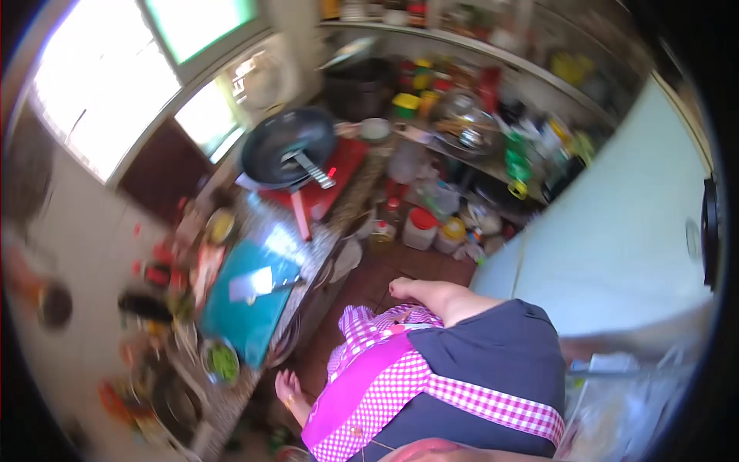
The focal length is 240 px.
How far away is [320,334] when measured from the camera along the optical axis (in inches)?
50.57

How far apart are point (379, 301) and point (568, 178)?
1.261 metres

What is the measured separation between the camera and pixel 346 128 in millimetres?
909

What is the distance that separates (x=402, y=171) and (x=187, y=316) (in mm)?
1249

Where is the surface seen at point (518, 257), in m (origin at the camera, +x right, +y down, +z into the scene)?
(0.631, 0.107, 0.786)

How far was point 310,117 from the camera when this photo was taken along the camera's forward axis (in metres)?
0.751

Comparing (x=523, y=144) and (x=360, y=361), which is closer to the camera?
(x=360, y=361)

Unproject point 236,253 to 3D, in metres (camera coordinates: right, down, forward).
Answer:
(-0.458, 0.083, 0.787)

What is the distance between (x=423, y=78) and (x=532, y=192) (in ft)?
2.300

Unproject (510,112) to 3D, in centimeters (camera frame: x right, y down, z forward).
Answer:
(75.2, -59.1, 89.8)

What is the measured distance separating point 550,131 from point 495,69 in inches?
14.76

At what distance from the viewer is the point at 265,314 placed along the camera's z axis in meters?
0.688

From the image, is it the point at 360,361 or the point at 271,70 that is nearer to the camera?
the point at 360,361

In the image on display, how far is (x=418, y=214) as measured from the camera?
4.193ft

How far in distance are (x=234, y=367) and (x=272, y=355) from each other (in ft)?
0.483

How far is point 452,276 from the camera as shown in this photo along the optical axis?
1.385 m

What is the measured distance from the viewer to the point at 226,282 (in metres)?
0.742

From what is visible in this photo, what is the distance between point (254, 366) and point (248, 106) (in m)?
1.013

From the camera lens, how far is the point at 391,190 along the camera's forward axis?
1.364 meters

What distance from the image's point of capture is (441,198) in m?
1.183
